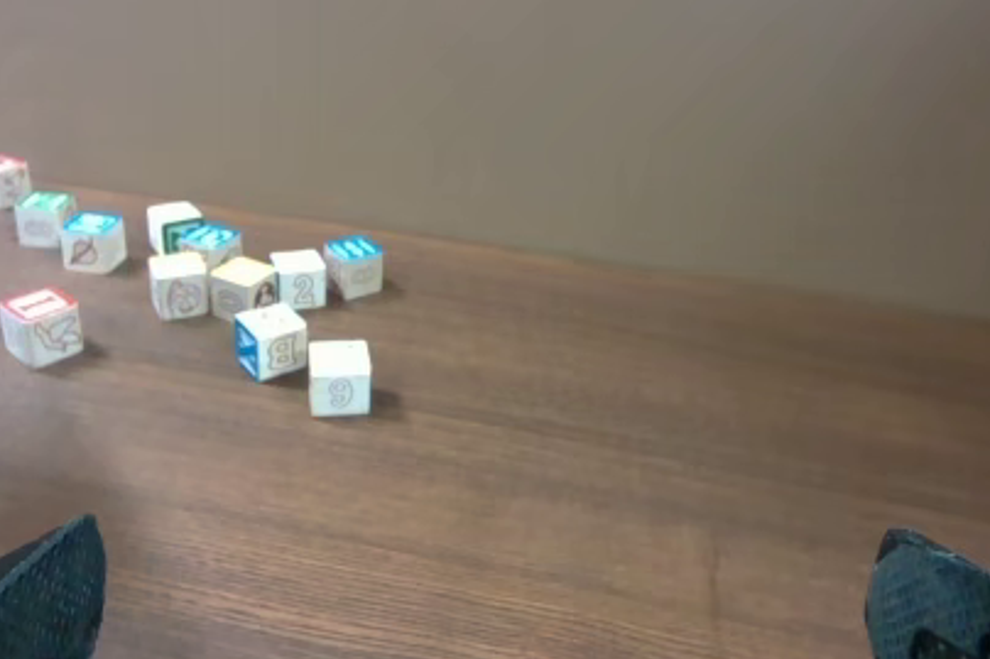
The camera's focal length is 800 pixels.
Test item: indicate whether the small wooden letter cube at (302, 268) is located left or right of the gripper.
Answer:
Left
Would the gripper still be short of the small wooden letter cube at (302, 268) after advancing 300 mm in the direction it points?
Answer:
Yes
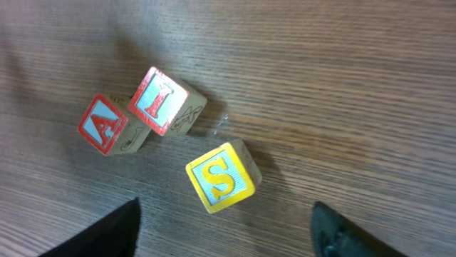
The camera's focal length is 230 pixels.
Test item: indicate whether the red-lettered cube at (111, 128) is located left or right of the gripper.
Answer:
Left
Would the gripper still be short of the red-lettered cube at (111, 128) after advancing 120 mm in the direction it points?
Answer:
No
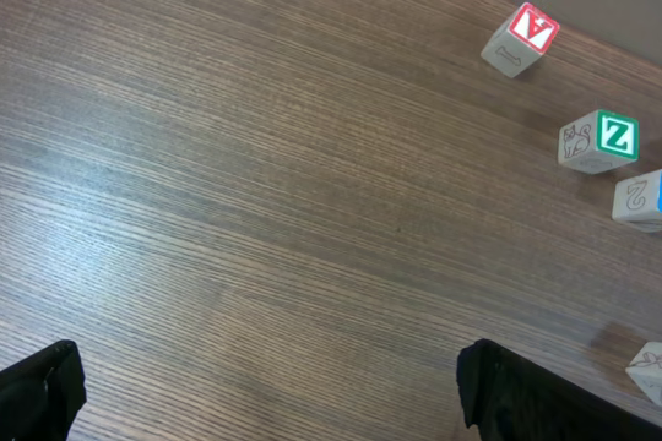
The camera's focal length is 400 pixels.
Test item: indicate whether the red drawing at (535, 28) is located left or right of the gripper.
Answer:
Right
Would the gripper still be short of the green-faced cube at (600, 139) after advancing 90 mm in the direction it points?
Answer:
Yes
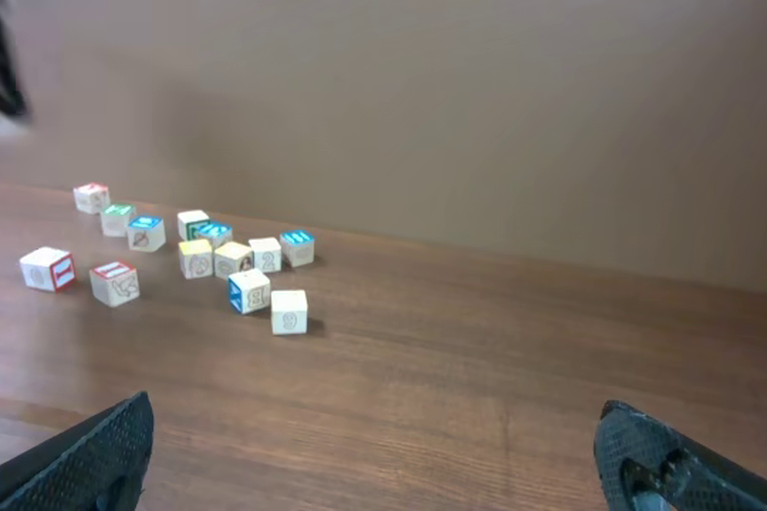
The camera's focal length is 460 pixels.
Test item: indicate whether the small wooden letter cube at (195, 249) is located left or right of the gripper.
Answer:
Left
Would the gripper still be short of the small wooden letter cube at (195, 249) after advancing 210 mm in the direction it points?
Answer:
Yes
